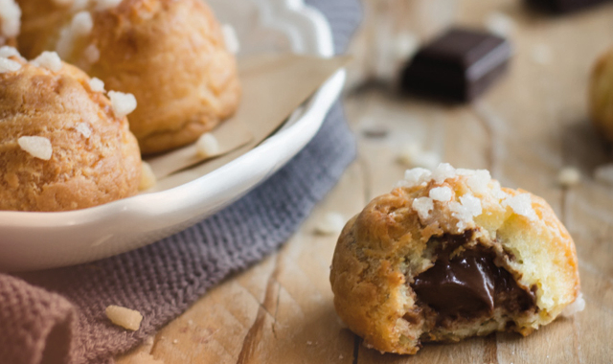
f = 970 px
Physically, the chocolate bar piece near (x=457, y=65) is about 3.3 cm in length.
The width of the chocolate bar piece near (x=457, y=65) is 2.1 cm.
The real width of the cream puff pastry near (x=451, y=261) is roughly 4.3 cm.
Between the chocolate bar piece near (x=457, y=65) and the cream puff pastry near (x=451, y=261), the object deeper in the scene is the chocolate bar piece.
